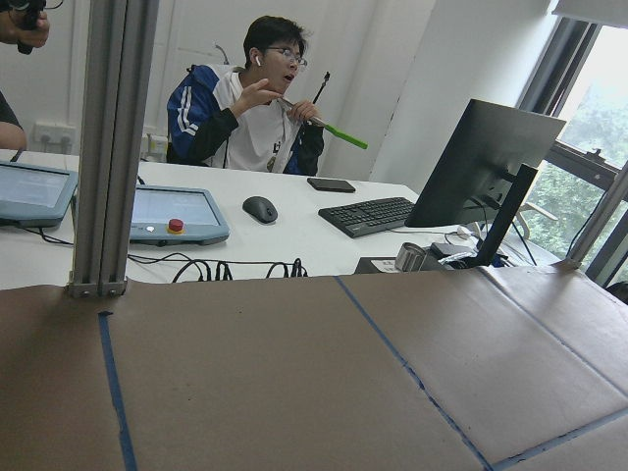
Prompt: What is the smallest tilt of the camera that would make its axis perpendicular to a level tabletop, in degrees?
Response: 56°

